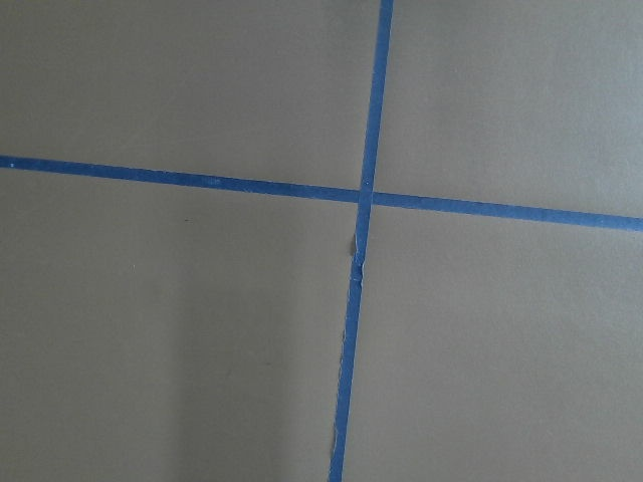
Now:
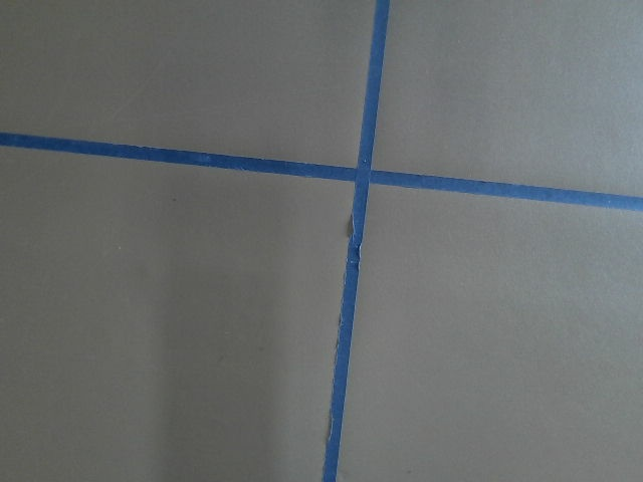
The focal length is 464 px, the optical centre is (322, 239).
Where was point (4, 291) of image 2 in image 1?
[24, 307]
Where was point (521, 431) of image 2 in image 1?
[521, 445]
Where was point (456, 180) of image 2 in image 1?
[454, 201]
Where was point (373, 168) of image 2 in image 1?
[375, 190]
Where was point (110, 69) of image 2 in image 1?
[127, 98]
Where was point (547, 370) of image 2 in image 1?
[545, 384]
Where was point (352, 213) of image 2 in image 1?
[355, 233]
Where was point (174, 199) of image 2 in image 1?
[186, 220]
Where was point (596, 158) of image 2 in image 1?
[589, 180]
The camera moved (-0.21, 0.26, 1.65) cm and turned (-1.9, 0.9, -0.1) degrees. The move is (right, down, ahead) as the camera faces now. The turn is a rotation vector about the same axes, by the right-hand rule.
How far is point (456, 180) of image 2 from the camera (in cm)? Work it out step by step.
Same point in image 1: (454, 201)
Lens distortion: small
Without the rotation = (454, 201) rotated by (1.9, -0.9, 0.1) degrees = (447, 186)
Shift in x = 447 - 456 = -9 px, too small to triangulate
Depth by eye ~ 34.4 cm
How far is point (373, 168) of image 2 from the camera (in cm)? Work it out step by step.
Same point in image 1: (375, 190)
Lens distortion: small
Without the rotation = (375, 190) rotated by (1.9, -0.9, 0.1) degrees = (368, 175)
Shift in y = 175 - 168 = 7 px, too small to triangulate
Depth by eye ~ 34.5 cm
